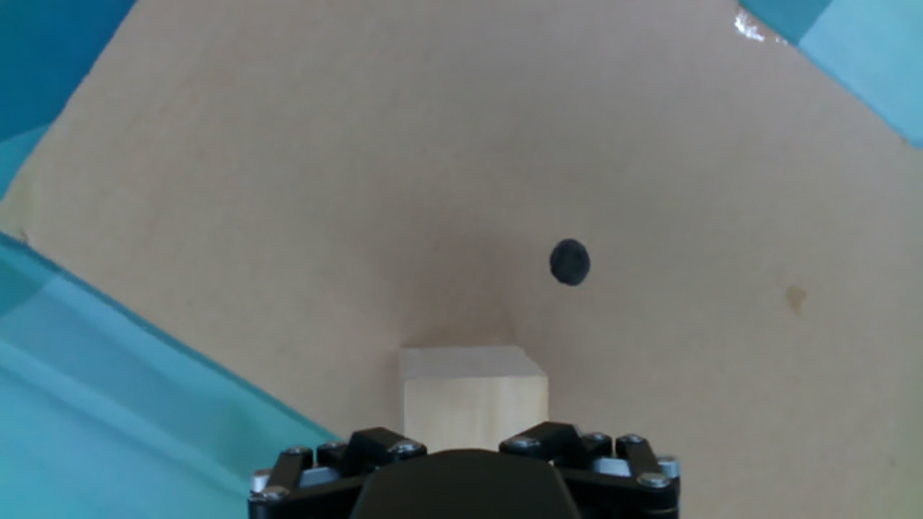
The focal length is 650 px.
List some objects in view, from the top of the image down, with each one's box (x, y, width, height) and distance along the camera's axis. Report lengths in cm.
- blue fabric: [743, 0, 180, 147]; 33.9 cm
- blue fabric: [0, 0, 134, 198]; 28.2 cm
- blue fabric: [0, 235, 335, 284]; 29.6 cm

